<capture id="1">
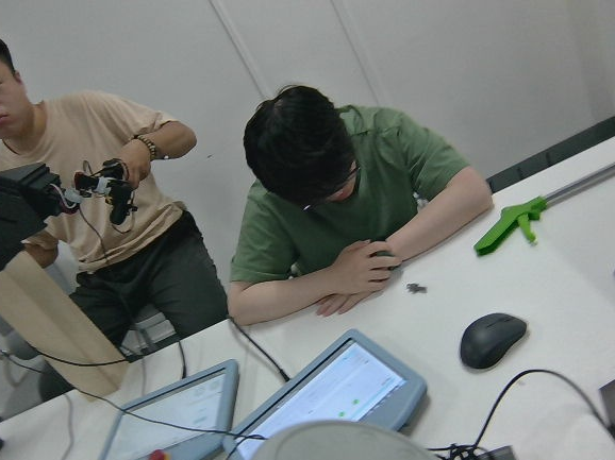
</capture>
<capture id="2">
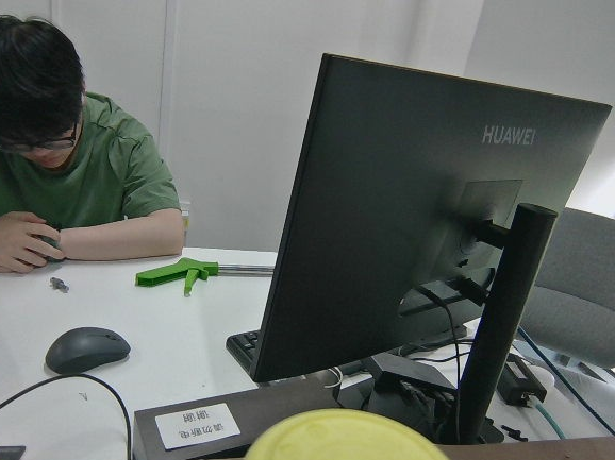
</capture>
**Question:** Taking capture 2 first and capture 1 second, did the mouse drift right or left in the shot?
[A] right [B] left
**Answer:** A

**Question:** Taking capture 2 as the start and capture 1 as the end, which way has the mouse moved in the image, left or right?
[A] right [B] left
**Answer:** A

